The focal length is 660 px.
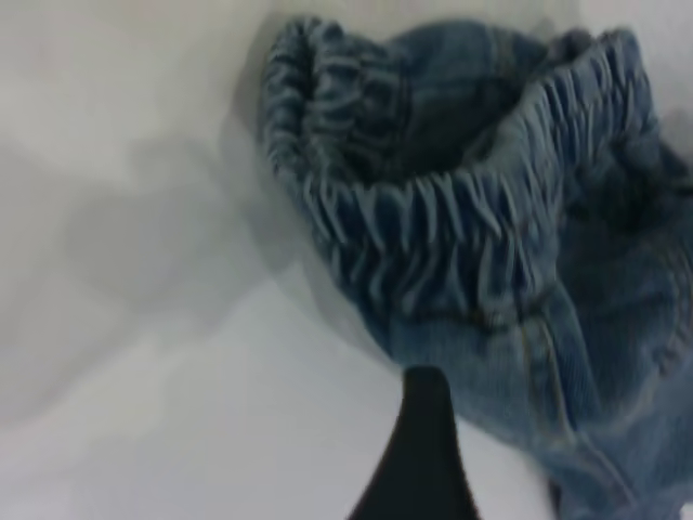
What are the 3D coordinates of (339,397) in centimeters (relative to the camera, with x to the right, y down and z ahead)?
(-0.6, 5.5, 28.0)

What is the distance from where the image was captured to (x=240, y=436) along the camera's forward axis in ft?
0.828

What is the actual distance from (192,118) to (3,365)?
0.307 ft

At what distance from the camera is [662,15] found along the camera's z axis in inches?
15.05

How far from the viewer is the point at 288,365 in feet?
0.853

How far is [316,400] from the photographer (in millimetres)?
272

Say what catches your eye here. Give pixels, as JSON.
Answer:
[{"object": "waistband", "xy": [455, 233]}]

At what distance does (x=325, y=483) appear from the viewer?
0.936ft

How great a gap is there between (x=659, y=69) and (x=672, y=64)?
0.013m

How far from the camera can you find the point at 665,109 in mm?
411

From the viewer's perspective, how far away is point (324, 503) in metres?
0.287

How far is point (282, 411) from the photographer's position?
0.860 ft

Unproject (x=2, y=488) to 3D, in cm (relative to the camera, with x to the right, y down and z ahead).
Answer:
(-10.5, 6.6, 20.1)

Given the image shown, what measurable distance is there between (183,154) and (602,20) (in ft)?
0.805
